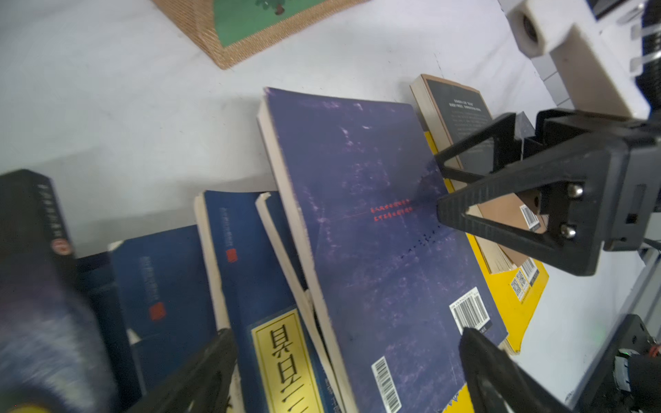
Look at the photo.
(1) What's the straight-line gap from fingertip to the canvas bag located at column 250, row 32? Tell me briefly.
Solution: The gap is 241 mm.
